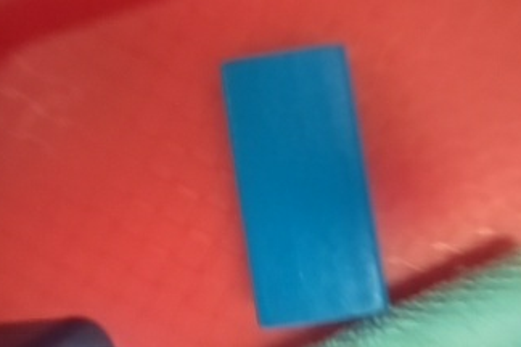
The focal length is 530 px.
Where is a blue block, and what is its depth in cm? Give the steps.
Location: (304, 196)
Endpoints: (282, 54), (325, 322)
Apparent size = √((325 - 282)² + (322 - 54)²) = 271 px
Real size ≈ 6.3 cm
Distance = focal length × real size / apparent size = 530 × 6.3 / 271 = 12.3 cm
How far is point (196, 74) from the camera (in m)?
0.13
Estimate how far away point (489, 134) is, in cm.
13.2
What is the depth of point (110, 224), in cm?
12.9
